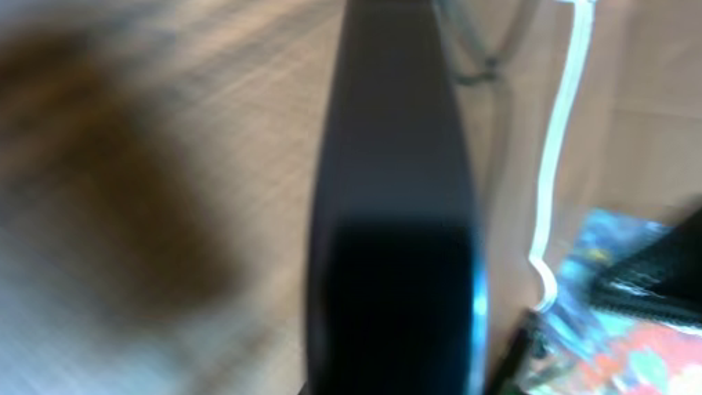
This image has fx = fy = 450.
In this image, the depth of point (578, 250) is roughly 962 millimetres.
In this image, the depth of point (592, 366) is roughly 1119 millimetres.
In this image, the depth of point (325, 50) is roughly 182 millimetres.
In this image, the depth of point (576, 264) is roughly 984 millimetres.
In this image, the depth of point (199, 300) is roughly 159 millimetres.
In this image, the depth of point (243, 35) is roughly 150 millimetres.
